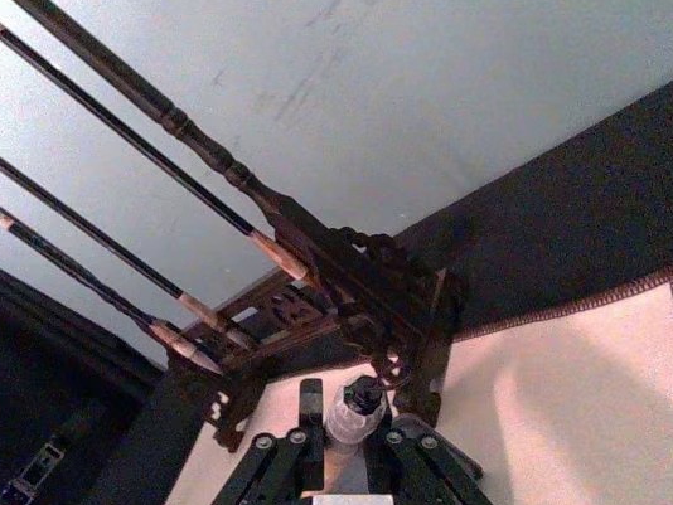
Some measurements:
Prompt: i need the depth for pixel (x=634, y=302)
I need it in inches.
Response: About 8.5 in

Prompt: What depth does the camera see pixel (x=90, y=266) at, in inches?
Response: About 33.2 in

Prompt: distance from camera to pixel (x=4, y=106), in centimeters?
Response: About 57.3 cm

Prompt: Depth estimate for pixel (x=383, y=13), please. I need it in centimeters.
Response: About 33.3 cm

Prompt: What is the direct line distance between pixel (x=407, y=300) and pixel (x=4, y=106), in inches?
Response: About 22.0 in

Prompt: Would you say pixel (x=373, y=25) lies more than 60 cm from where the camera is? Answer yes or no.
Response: No

